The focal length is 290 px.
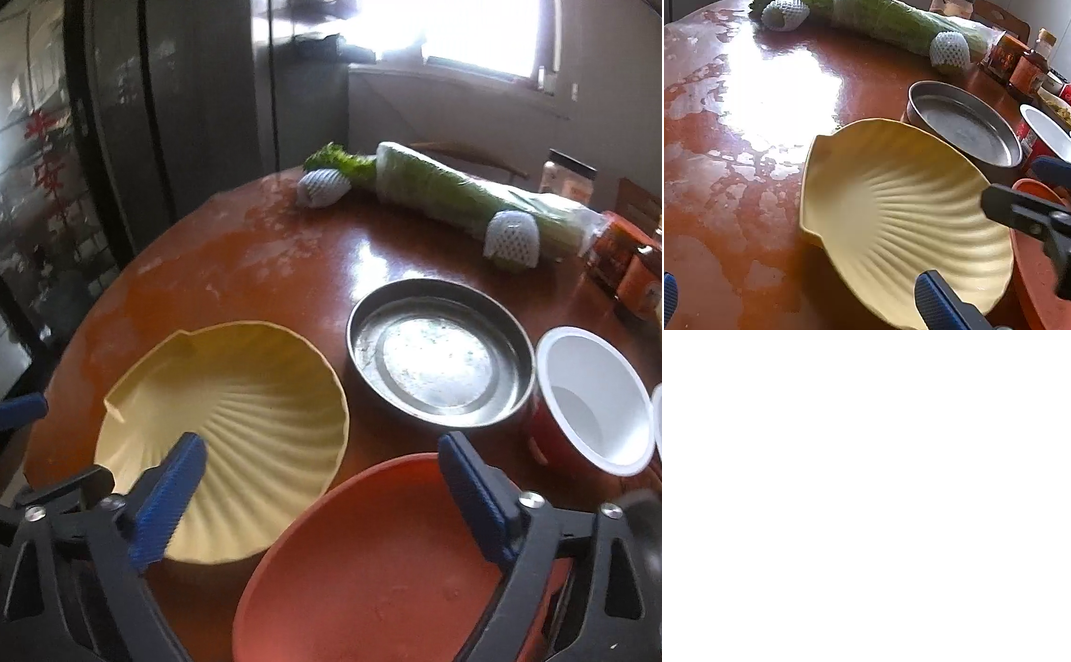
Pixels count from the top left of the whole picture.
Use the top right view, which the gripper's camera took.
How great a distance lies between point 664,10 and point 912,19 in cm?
70.9

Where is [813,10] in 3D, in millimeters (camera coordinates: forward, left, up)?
(400, 71, 243)

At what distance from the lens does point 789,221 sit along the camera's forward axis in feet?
0.529

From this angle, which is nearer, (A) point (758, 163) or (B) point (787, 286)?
(B) point (787, 286)

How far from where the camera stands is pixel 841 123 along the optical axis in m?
0.248

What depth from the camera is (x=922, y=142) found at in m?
0.223

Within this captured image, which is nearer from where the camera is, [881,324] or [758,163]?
[881,324]

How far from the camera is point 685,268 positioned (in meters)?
0.118

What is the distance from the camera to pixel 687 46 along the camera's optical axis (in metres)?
0.282

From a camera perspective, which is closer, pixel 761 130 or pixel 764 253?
pixel 764 253

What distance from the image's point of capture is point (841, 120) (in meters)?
0.251

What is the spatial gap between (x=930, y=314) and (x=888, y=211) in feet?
0.302

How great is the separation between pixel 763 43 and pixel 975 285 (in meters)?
0.346

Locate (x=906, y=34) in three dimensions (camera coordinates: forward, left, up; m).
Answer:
(0.429, -0.070, 0.207)

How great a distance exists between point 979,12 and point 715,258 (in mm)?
1489

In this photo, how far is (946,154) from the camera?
0.221 metres

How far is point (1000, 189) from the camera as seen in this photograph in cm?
13.6
